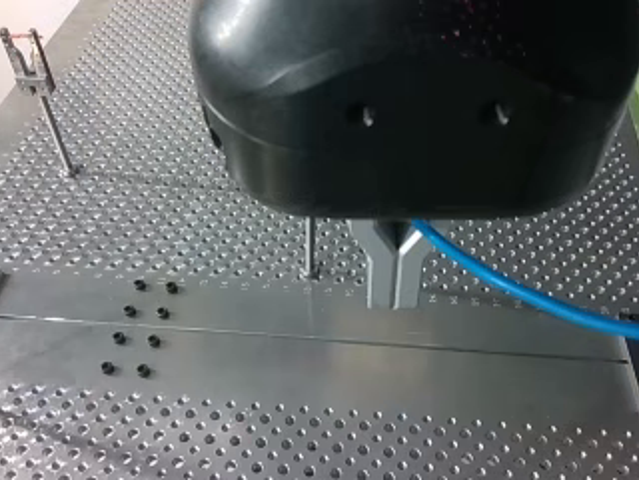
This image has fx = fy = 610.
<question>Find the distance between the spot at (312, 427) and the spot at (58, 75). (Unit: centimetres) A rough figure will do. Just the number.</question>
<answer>61</answer>
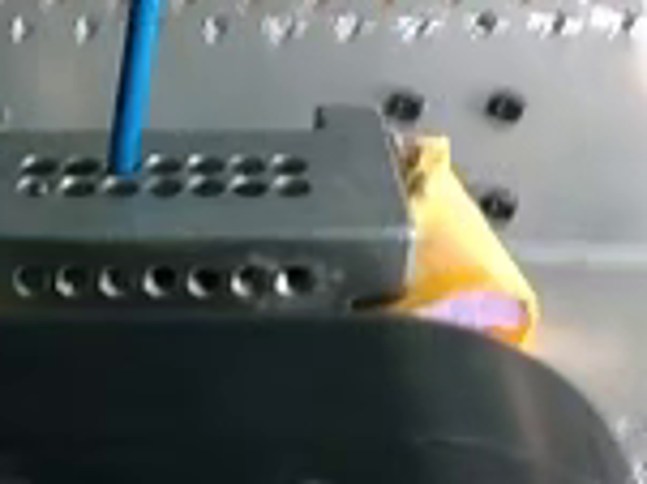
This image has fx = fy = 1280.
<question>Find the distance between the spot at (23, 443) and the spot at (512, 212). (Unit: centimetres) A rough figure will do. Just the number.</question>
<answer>35</answer>
